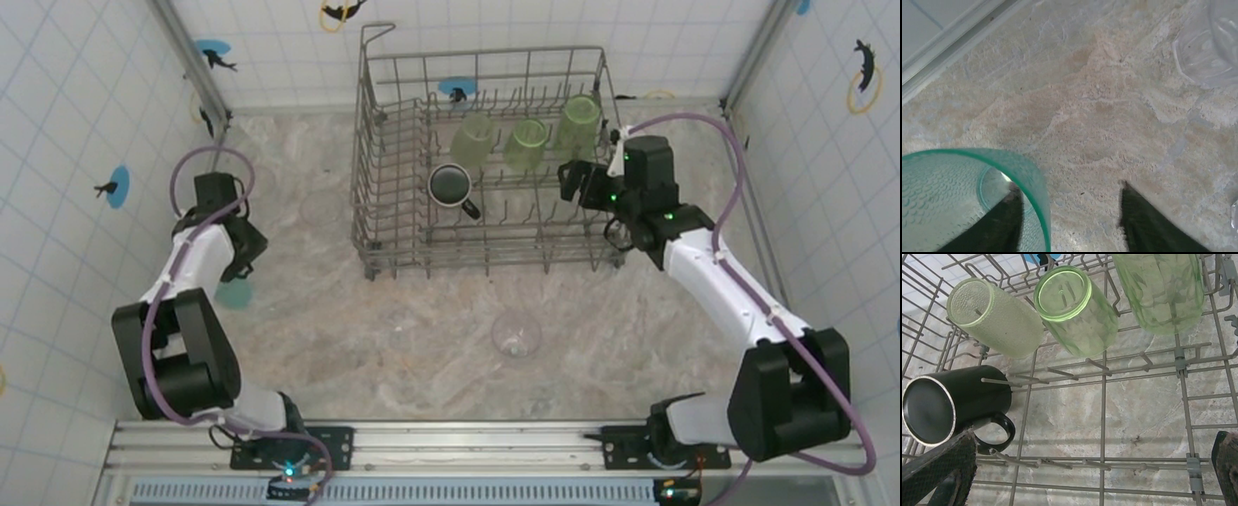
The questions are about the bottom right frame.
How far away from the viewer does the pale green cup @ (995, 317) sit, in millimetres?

268 mm.

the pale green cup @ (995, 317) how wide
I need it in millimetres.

68 mm.

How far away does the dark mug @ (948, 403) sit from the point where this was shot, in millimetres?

257 mm.

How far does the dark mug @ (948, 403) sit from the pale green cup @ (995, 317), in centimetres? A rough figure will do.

10 cm.

